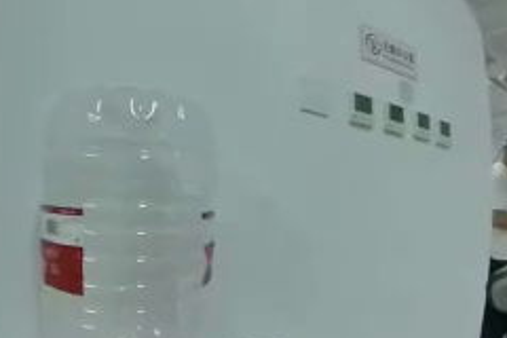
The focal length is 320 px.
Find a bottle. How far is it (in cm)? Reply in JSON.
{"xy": [123, 235], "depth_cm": 34.3}
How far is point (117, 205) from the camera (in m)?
0.340
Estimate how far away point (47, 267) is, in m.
0.352
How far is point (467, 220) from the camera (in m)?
1.064
